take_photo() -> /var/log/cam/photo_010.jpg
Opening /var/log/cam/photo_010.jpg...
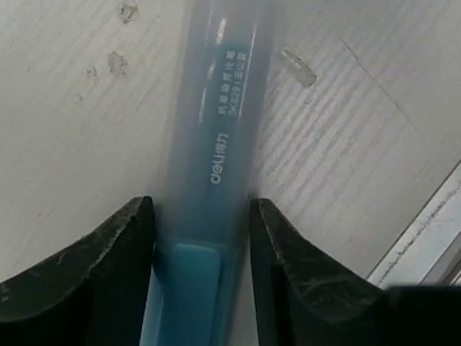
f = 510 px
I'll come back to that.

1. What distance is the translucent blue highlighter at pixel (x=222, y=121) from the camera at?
14.1 centimetres.
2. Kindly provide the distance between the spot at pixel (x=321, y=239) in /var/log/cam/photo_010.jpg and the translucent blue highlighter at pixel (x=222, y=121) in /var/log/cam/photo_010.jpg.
4.8 centimetres.
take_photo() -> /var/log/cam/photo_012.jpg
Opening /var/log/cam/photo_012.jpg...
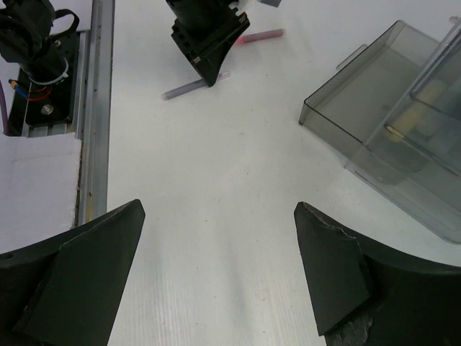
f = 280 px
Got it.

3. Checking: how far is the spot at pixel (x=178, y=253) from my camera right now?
36.0 centimetres.
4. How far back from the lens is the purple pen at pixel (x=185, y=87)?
46.5 centimetres.
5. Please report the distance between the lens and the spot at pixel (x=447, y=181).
30.0 centimetres.
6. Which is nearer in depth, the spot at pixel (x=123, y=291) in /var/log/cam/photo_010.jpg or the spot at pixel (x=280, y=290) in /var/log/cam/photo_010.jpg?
The spot at pixel (x=280, y=290) in /var/log/cam/photo_010.jpg.
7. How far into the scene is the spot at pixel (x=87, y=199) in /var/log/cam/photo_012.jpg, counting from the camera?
40.2 centimetres.
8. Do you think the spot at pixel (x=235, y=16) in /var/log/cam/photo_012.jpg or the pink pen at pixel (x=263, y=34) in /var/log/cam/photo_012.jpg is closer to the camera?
The spot at pixel (x=235, y=16) in /var/log/cam/photo_012.jpg.
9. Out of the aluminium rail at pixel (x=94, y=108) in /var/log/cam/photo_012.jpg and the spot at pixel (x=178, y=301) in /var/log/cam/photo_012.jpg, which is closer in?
The spot at pixel (x=178, y=301) in /var/log/cam/photo_012.jpg.
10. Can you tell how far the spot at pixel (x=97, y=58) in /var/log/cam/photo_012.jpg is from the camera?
51.8 centimetres.
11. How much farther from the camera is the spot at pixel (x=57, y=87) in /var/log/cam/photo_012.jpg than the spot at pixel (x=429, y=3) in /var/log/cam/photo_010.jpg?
31.9 centimetres.
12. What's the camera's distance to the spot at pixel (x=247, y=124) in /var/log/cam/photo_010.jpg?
14.3 centimetres.
